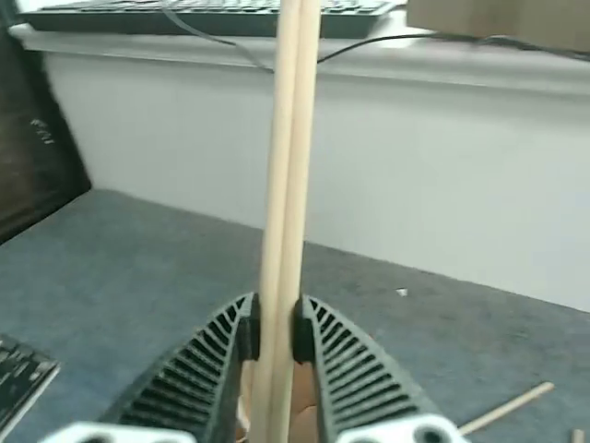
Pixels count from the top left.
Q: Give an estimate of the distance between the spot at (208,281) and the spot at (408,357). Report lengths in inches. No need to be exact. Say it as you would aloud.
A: Ten inches
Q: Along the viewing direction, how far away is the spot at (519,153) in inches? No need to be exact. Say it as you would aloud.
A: Sixteen inches
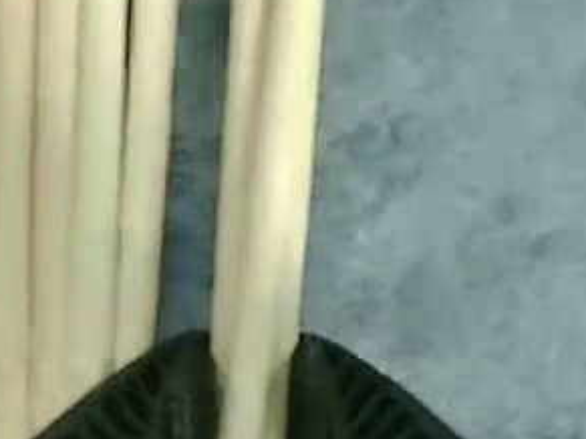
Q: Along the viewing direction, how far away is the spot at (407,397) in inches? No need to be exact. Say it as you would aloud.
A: Four inches
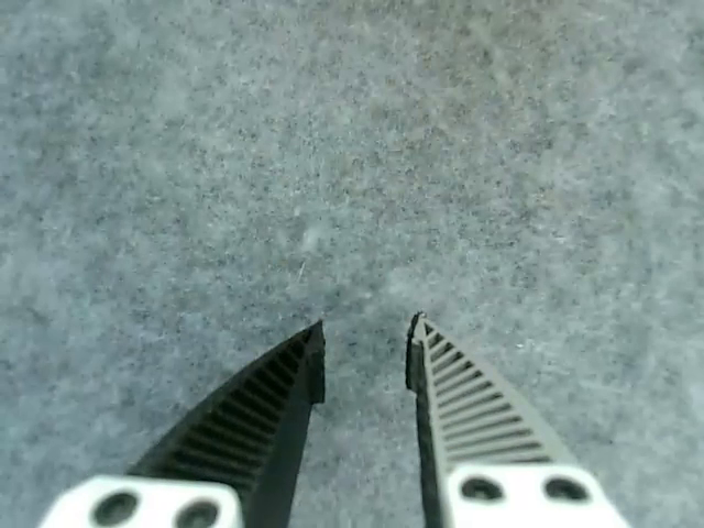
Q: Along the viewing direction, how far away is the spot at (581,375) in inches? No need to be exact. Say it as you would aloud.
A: Five inches
